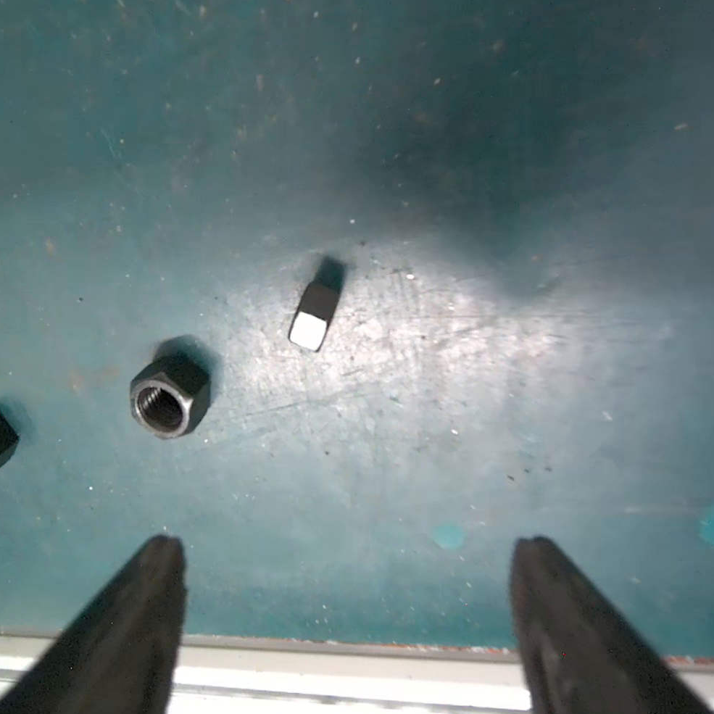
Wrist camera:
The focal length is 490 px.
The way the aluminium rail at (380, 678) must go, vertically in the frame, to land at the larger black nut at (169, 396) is up.
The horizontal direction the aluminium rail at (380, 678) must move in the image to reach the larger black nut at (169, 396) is left.
